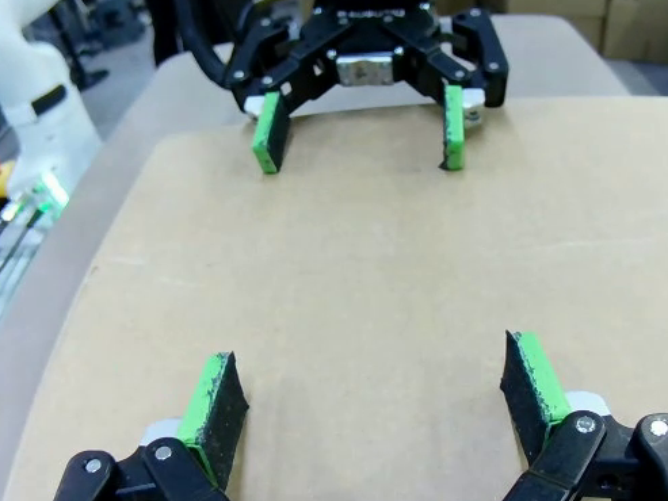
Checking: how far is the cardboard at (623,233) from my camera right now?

16.8 cm.

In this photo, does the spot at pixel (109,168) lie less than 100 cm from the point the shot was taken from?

Yes.

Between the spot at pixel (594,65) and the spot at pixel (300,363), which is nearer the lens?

The spot at pixel (300,363).

